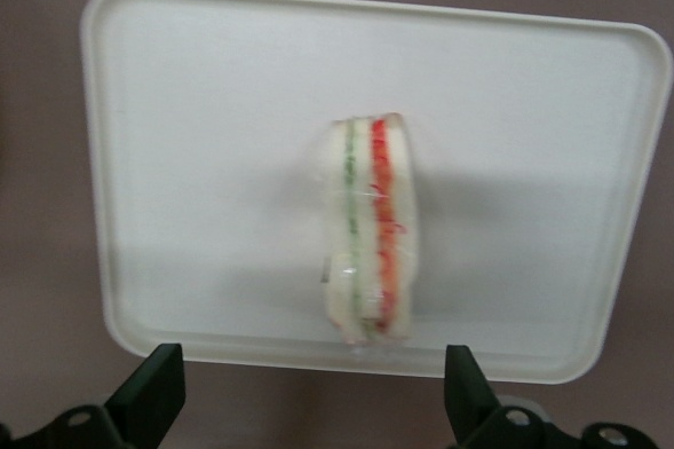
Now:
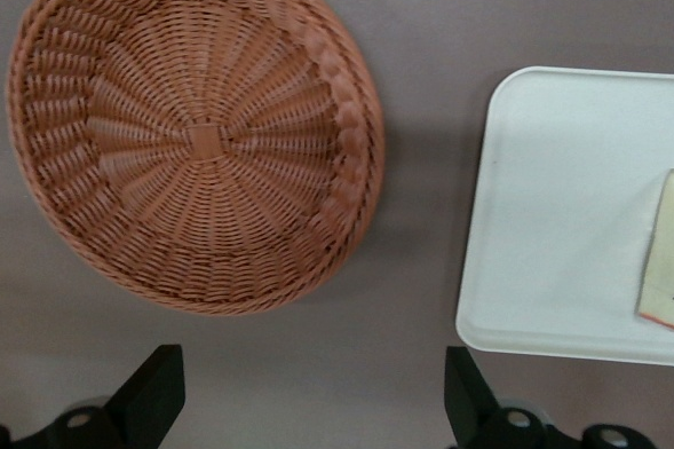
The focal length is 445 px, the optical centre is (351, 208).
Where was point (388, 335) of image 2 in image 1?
[41, 339]
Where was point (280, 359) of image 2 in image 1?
out of view
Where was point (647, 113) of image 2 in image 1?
[290, 49]
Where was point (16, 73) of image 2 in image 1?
out of view
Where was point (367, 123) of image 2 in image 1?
out of view
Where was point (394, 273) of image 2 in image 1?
[30, 257]
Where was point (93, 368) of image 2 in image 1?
out of view
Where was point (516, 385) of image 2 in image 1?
[213, 404]
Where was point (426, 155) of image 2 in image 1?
[36, 101]
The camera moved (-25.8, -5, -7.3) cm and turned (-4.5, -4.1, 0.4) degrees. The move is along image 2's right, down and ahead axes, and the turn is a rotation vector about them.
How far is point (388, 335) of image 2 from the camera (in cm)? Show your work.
Same point in image 1: (41, 339)
Lens distortion: small
Corrected for the turn = (41, 339) rotated by (4.5, 4.1, -0.4) degrees = (92, 299)
Parallax in x = 92 - 388 = -296 px
Pixels from centre = 92 - 351 = -259 px
Depth = (focal length * move right - pixels from centre * move ahead) / parallax = (445 * (-25.8) - (-259) * (-7.3)) / (-296) = (-11481 - 1890.7) / (-296) = -13371.7 / (-296) = 45.2 cm
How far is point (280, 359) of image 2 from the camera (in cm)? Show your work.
Same point in image 1: out of view, so can't triangulate
Estimated depth: about 46.7 cm
